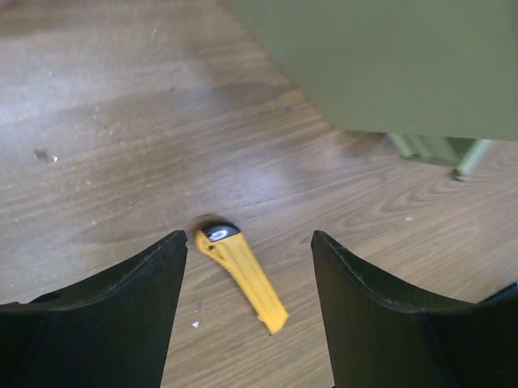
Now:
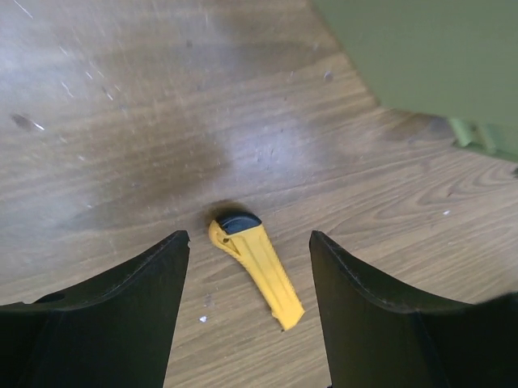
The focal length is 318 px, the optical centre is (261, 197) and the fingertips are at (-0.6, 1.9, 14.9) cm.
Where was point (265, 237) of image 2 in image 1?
[245, 245]
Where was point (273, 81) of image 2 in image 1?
[241, 114]
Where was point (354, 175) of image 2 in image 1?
[319, 189]
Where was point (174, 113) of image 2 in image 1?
[162, 143]
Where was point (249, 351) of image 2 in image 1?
[241, 356]
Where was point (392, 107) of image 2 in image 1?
[345, 129]
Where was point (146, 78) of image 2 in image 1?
[139, 117]
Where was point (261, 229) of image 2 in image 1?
[240, 237]
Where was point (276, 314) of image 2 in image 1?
[262, 319]
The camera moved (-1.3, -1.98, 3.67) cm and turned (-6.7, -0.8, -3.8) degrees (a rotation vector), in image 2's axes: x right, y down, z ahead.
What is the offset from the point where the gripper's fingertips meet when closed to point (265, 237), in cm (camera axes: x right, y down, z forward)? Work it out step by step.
In image 1: (245, 245)
Lens distortion: small
With the camera's turn undone = (245, 245) rotated by (6.7, 0.8, 3.8) degrees = (248, 206)
Disparity in y = 206 - 237 = -31 px
Pixels from centre = 206 - 197 = 9 px
Depth = (focal length · move down - pixels from centre · move ahead) / disparity = (318 · (-1.98) - 9 · 3.67) / (-31) = (-629.64 - 33.03) / (-31) = -662.67 / (-31) = 21.4 cm
Right of the camera = (x - centre x) · depth / focal length = (265 - 261) · 21.4 / 318 = 0.3 cm
Down from the camera = (y - centre y) · depth / focal length = (237 - 197) · 21.4 / 318 = 2.7 cm
From the fingertips = (right, down, depth) - fingertips = (0.3, 2.7, 21.4) - (-0.6, 1.9, 14.9) = (0.9, 0.8, 6.5) cm
If I closed now, would that point be between the fingertips? no
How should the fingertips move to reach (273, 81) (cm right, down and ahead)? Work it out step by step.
In image 1: (241, 114)
Lens distortion: small
With the camera's turn undone = (241, 114) rotated by (6.7, 0.8, 3.8) degrees = (252, 72)
Disparity in x = 252 - 273 = -21 px
Pixels from centre = 252 - 261 = -9 px
Depth = (focal length · move right - pixels from centre · move ahead) / disparity = (318 · (-1.3) - (-9) · 3.67) / (-21) = (-413.4 - (-33.03)) / (-21) = -380.37 / (-21) = 18.1 cm
Right of the camera = (x - centre x) · depth / focal length = (273 - 261) · 18.1 / 318 = 0.7 cm
Down from the camera = (y - centre y) · depth / focal length = (81 - 197) · 18.1 / 318 = -6.6 cm
From the fingertips = (right, down, depth) - fingertips = (0.7, -6.6, 18.1) - (-0.6, 1.9, 14.9) = (1.3, -8.5, 3.2) cm
If I closed now, would that point be between the fingertips? no
